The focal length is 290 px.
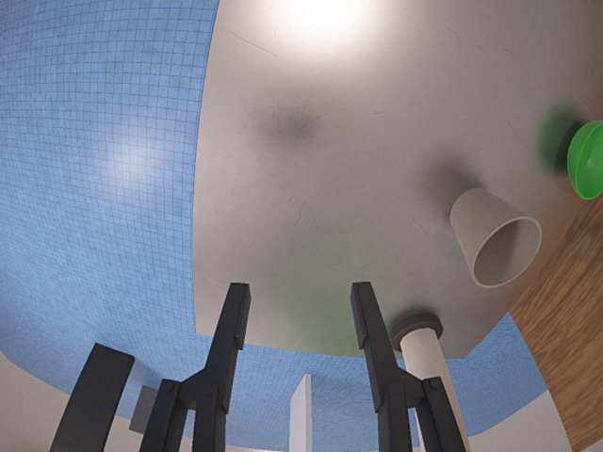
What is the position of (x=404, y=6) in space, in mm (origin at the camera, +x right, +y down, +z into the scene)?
(91, -194, 188)

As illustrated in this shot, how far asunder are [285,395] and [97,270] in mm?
1672

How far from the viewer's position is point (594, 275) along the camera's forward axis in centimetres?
40.9

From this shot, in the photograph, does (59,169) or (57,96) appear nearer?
(57,96)

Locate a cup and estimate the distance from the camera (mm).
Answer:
(503, 247), 276 mm

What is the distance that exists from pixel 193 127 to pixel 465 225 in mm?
903

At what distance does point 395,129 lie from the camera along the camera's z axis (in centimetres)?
25.5

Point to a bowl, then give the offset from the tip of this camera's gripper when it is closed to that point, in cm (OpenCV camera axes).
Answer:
(588, 160), offset (40.4, -12.4, 11.3)

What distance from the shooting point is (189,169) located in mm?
986

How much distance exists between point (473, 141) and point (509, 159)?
60 millimetres

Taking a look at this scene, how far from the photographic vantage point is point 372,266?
0.35 m

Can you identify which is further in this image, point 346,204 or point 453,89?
point 346,204

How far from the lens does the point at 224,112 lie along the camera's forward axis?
24.7cm

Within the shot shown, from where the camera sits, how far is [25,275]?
4.480 ft

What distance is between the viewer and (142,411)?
1.90 metres

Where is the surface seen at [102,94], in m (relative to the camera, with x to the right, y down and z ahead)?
(-0.741, -0.489, 0.803)

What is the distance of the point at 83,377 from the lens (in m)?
1.46

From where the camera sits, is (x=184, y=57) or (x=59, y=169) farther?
(x=59, y=169)

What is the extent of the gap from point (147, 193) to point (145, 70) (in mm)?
488
